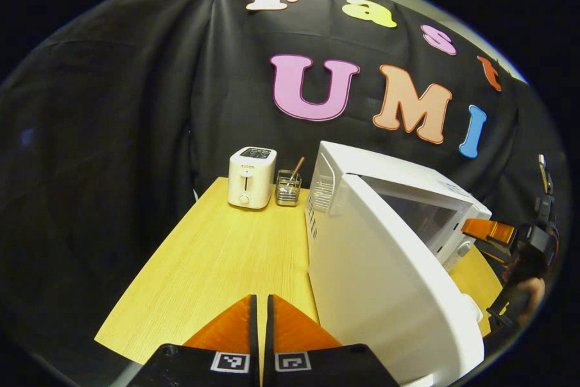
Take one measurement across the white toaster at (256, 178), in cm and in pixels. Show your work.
Real size ~ 12.6 cm
Endpoints: (227, 175), (272, 180)
Size in pixels = sqrt((272 - 227)**2 + (180 - 175)**2) = 45 px
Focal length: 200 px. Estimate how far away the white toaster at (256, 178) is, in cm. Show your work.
Distance = focal length * real size / size in pixels = 200 * 12.6 / 45 = 56.0 cm
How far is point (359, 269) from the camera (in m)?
0.197
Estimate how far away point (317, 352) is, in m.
0.066
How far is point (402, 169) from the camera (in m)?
0.359
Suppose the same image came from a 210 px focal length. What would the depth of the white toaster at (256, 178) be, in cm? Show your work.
Distance = focal length * real size / size in pixels = 210 * 12.6 / 45 = 58.8 cm
